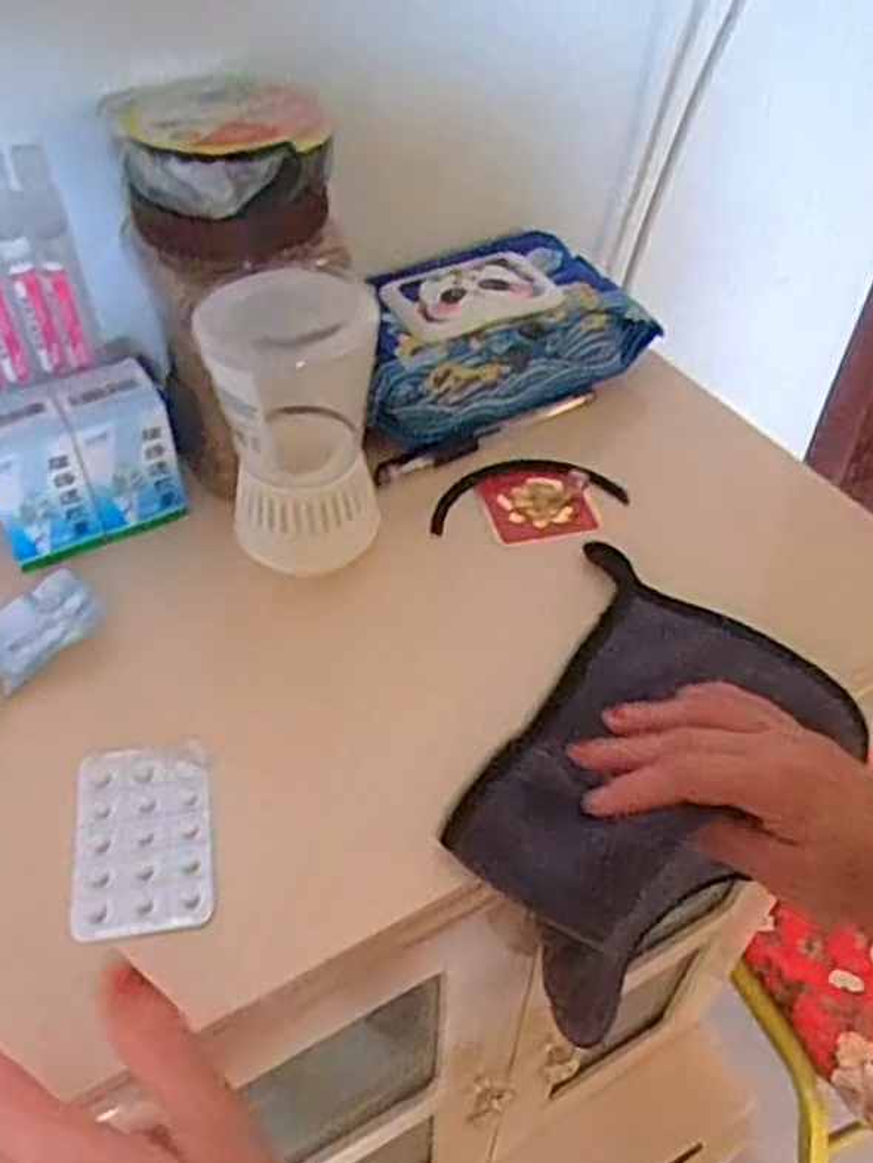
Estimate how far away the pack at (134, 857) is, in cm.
40.6
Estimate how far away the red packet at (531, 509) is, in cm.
53.5
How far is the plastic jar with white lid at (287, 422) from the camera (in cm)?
46.1
